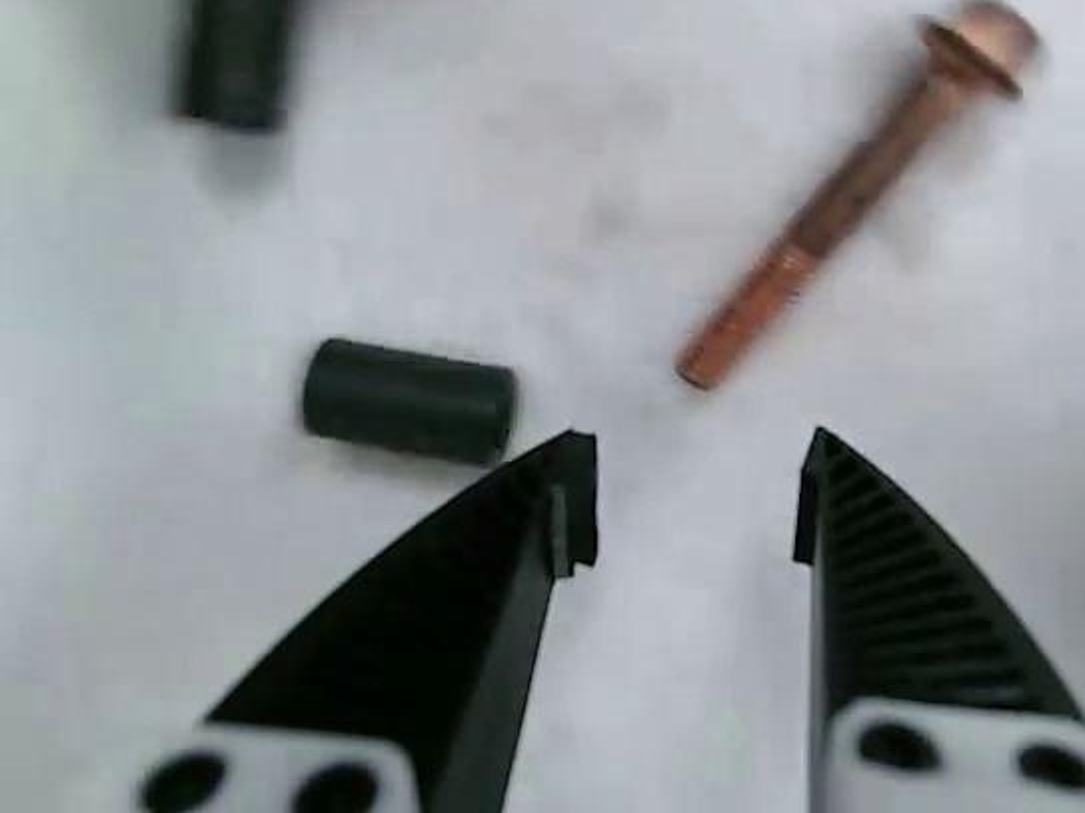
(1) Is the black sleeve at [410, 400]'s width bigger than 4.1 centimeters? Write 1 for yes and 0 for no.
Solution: 0
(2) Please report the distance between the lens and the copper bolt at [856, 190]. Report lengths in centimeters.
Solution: The camera is 15.1 centimeters from the copper bolt at [856, 190].
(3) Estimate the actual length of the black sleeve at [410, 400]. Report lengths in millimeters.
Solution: Around 37 millimeters long.
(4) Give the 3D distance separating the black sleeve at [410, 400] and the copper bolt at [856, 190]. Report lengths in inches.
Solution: My estimate is 3.3 inches.
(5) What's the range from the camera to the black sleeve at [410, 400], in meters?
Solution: Depth: 0.156 meters.
